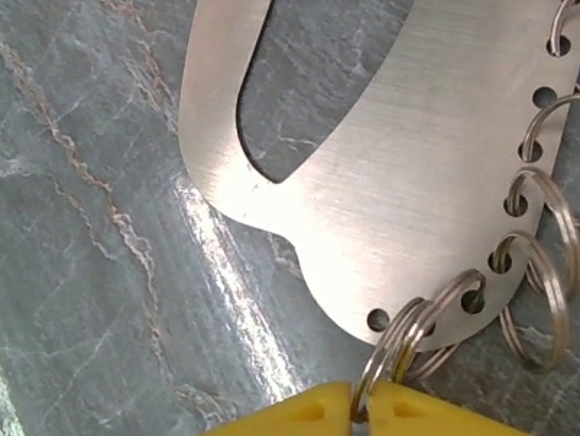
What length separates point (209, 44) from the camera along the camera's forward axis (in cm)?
12.6

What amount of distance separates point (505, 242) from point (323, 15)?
6.0 cm

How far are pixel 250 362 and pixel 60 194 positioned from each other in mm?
60

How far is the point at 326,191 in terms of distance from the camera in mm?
112

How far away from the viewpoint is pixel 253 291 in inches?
4.53

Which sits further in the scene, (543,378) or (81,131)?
(81,131)

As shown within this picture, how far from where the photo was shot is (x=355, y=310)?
10.6 centimetres

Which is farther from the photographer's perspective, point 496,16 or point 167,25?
point 167,25

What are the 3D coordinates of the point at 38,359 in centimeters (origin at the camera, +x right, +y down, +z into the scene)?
(-5.5, 3.1, 13.2)

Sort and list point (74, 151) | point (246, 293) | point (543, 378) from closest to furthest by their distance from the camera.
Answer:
point (543, 378) → point (246, 293) → point (74, 151)

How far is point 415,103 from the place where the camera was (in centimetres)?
10.7

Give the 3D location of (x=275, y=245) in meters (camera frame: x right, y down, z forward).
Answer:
(-0.003, 0.005, 0.115)

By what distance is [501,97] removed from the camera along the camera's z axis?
101mm

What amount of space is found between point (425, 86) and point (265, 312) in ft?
0.178

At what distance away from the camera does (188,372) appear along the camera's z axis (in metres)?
0.118

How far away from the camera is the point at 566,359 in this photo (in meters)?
0.092

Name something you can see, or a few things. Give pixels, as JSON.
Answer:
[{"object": "keyring", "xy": [557, 307]}]

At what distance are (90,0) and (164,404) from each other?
9.5 centimetres
